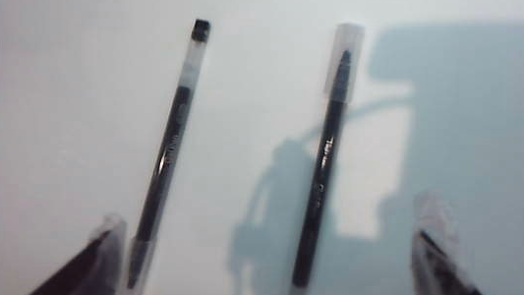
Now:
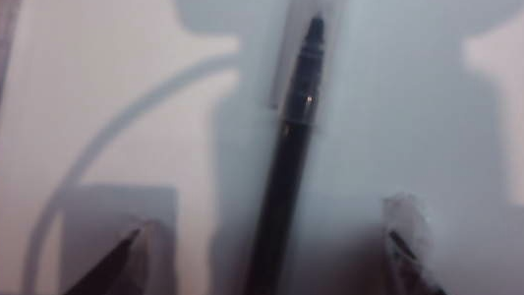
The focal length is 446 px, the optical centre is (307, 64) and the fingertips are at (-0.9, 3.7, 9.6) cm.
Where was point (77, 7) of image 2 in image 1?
[231, 51]
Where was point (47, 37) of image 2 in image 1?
[217, 66]
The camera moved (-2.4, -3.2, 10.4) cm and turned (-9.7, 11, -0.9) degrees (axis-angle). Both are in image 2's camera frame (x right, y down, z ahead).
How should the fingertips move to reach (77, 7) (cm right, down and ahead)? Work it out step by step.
In image 1: (231, 51)
Lens distortion: small
Without the rotation = (231, 51) rotated by (9.7, -11, 0.9) degrees = (137, -31)
Shift in x = 137 - 77 = 60 px
Pixels from centre = 137 - 307 = -170 px
Depth = (focal length × move right - pixels from centre × move ahead) / shift = (446 × (-2.4) - (-170) × 10.4) / 60 = (-1070.4 - (-1768)) / 60 = 697.6 / 60 = 11.6 cm
Right of the camera = (x - centre x) × depth / focal length = (77 - 307) × 11.6 / 446 = -6.0 cm
Down from the camera = (y - centre y) × depth / focal length = (7 - 64) × 11.6 / 446 = -1.5 cm
Offset = (right, down, depth) - fingertips = (-6.0, -1.5, 11.6) - (-0.9, 3.7, 9.6) = (-5.1, -5.2, 2.0) cm
Would closing now pinch that exact spot? no
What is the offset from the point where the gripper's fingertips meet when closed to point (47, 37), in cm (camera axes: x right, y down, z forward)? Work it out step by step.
In image 1: (217, 66)
Lens distortion: small
Without the rotation = (217, 66) rotated by (9.7, -11, 0.9) degrees = (121, -15)
Shift in x = 121 - 47 = 74 px
Pixels from centre = 121 - 307 = -186 px
Depth = (focal length × move right - pixels from centre × move ahead) / shift = (446 × (-2.4) - (-186) × 10.4) / 74 = (-1070.4 - (-1934.4)) / 74 = 864 / 74 = 11.7 cm
Right of the camera = (x - centre x) × depth / focal length = (47 - 307) × 11.7 / 446 = -6.8 cm
Down from the camera = (y - centre y) × depth / focal length = (37 - 64) × 11.7 / 446 = -0.7 cm
Offset = (right, down, depth) - fingertips = (-6.8, -0.7, 11.7) - (-0.9, 3.7, 9.6) = (-5.9, -4.4, 2.1) cm
Would closing now pinch that exact spot? no
